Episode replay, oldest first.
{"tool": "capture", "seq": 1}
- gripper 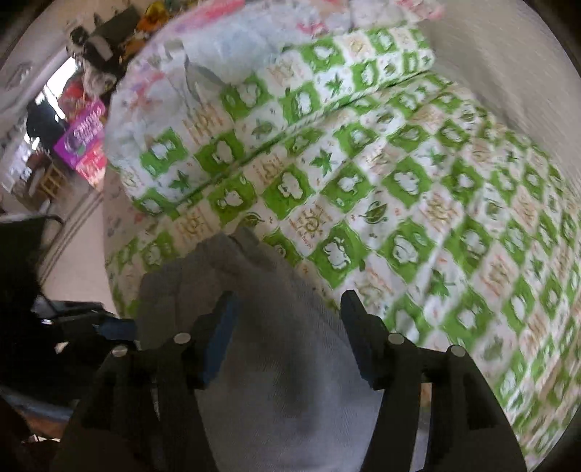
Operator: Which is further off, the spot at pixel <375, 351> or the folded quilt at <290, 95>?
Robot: The folded quilt at <290, 95>.
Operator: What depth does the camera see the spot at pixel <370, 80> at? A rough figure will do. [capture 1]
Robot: 206 mm.
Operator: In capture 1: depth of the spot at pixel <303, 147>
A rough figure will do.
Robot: 212 mm.
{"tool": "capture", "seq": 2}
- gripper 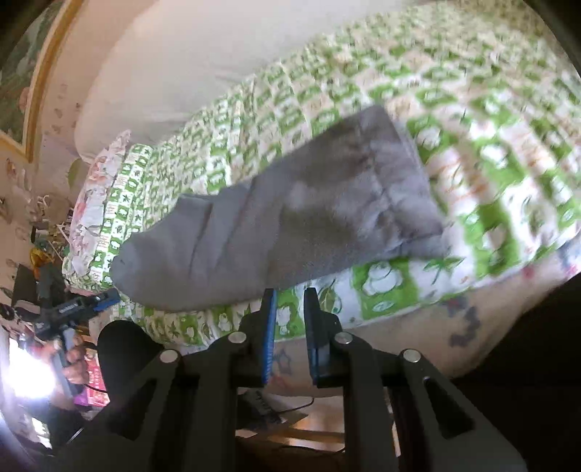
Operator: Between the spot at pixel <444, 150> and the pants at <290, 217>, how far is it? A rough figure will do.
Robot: 135 mm.
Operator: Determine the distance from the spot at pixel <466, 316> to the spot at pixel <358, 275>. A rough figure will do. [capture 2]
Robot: 82 mm.
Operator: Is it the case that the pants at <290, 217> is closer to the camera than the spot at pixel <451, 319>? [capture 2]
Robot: Nope.
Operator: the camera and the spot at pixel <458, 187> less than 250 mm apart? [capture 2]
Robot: Yep.
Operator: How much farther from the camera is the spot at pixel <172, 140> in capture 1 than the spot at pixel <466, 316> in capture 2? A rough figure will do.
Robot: 69 mm.
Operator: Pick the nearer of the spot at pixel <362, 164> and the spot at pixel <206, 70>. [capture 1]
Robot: The spot at pixel <206, 70>.
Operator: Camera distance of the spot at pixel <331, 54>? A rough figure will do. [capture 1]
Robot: 171 mm.
